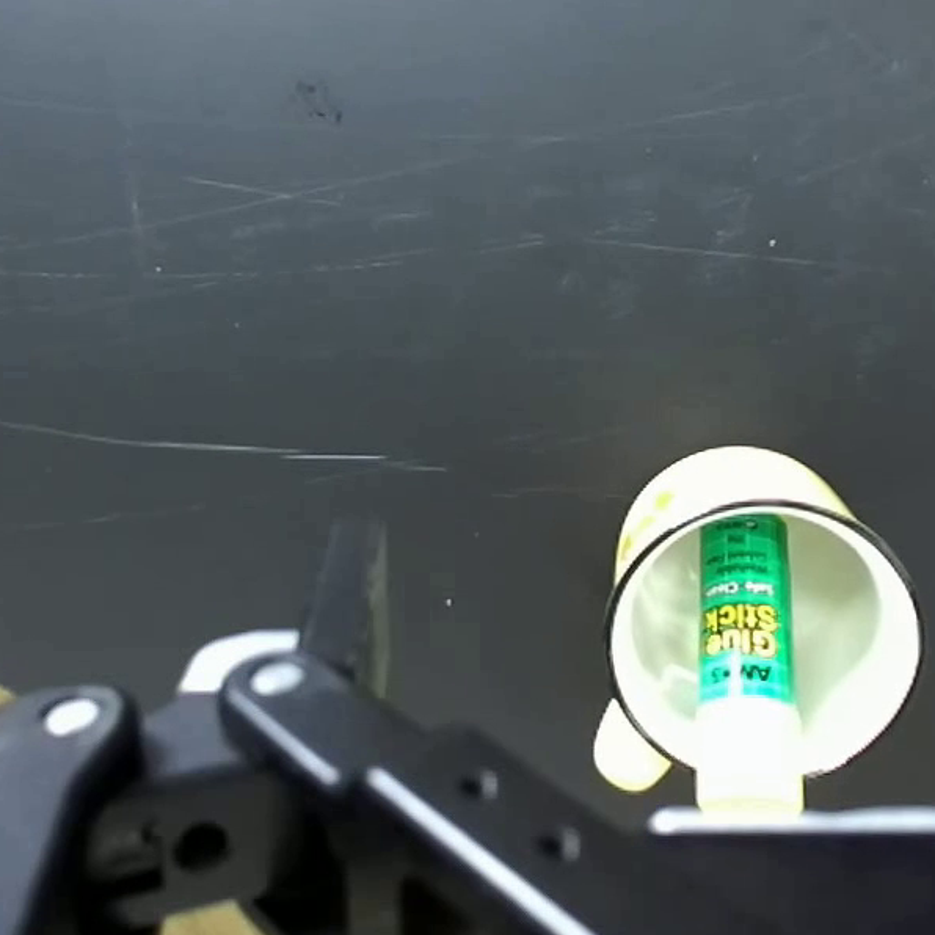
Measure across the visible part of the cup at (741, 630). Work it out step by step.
Actual span: about 9.5 cm
Endpoints: (608, 617), (920, 649)
Span in pixels = sqrt((920 - 608)^2 + (649 - 617)^2) = 314 px
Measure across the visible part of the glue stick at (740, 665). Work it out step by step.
Actual span: about 2.8 cm
Endpoints: (698, 665), (791, 665)
Span in pixels = 791 - 698 = 93 px
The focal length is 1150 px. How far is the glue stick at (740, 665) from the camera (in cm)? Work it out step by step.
Depth = focal length * actual span / span in pixels = 1150 * 2.8 / 93 = 34.6 cm
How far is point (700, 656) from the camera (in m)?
0.366
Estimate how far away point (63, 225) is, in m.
0.430
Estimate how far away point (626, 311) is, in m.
0.415
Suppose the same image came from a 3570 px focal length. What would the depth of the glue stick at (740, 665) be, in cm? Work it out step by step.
Depth = focal length * actual span / span in pixels = 3570 * 2.8 / 93 = 107.5 cm
